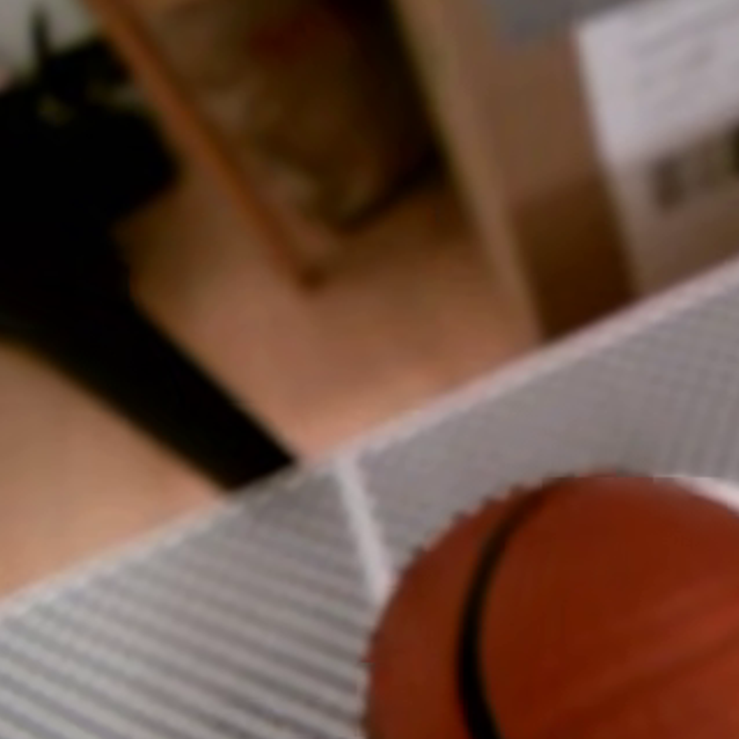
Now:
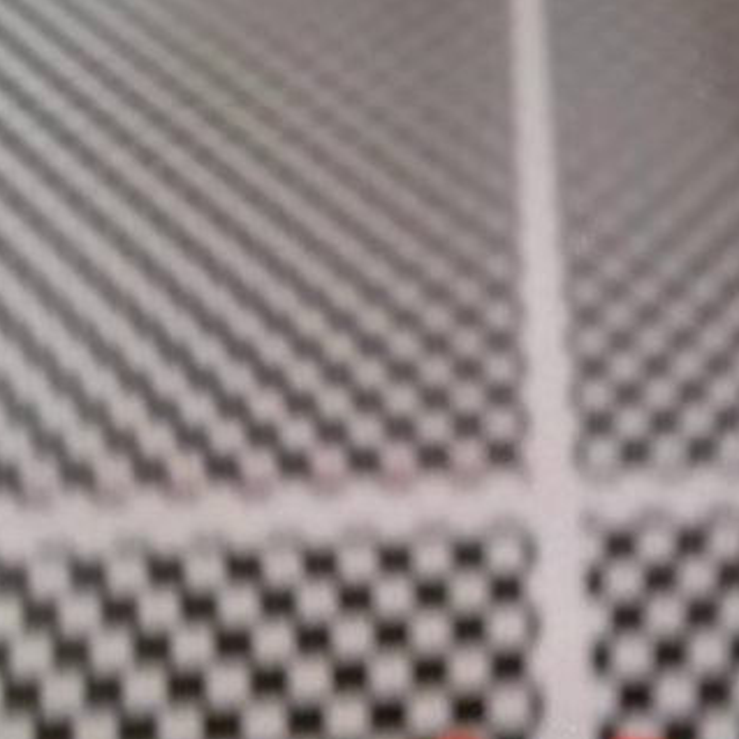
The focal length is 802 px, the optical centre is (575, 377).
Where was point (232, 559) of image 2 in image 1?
out of view
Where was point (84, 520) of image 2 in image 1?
out of view
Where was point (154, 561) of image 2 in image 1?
out of view
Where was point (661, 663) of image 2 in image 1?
out of view
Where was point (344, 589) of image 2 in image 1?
out of view
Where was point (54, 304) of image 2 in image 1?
out of view
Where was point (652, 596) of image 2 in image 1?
out of view
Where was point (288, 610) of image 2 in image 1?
out of view
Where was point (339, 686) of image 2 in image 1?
out of view
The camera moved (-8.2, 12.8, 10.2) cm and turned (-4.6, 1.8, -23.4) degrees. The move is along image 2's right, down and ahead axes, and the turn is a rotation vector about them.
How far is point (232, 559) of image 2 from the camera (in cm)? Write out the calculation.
Same point in image 1: out of view, so can't triangulate
Depth ≈ 13.7 cm
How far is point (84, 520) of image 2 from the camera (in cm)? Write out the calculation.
Same point in image 1: out of view, so can't triangulate
Depth ≈ 13.7 cm
